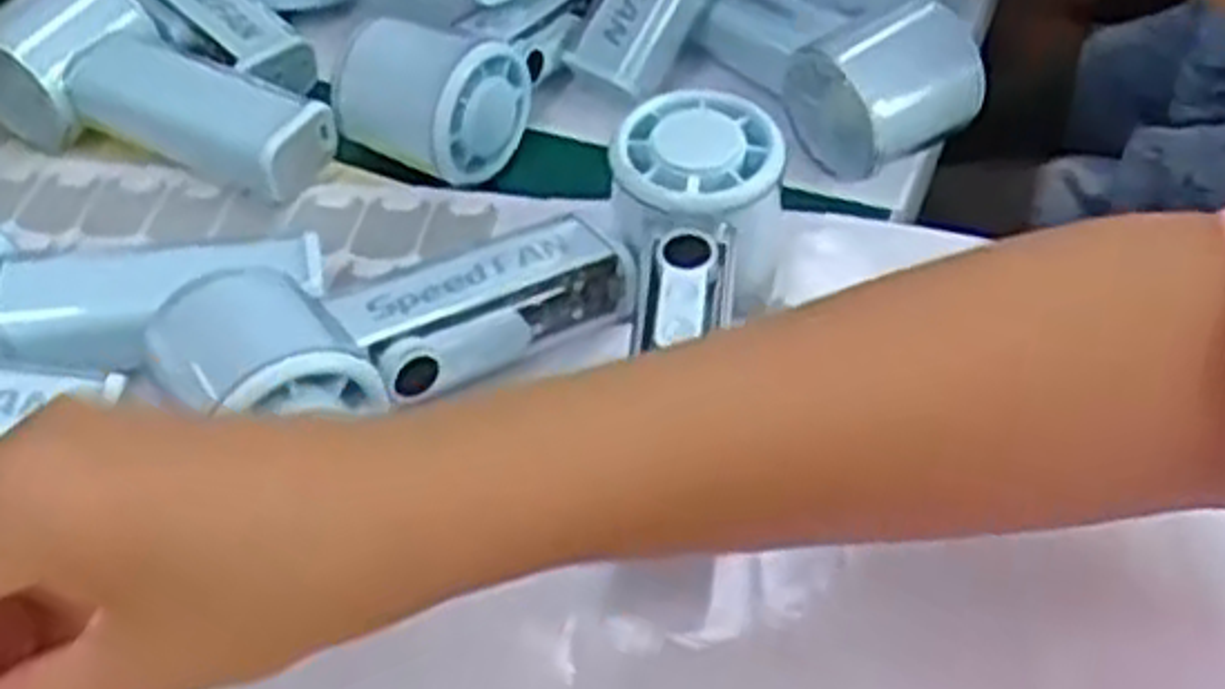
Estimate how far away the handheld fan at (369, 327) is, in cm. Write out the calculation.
Endpoints: (144, 367), (632, 284)
Real size ~ 15.9 cm
Size in the image = sqrt((632 - 144)**2 + (367 - 284)**2) = 495 px
Focal length ~ 1380 px
Depth = focal length * real size / size in the image = 1380 * 15.9 / 495 = 44.3 cm
